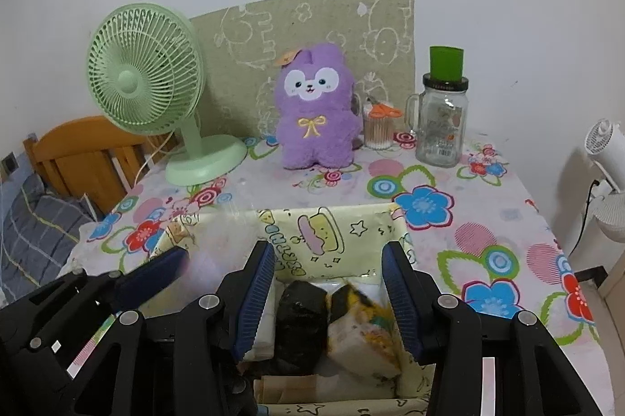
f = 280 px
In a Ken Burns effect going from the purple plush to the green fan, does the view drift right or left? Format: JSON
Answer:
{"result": "left"}
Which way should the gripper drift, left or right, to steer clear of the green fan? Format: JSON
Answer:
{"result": "right"}
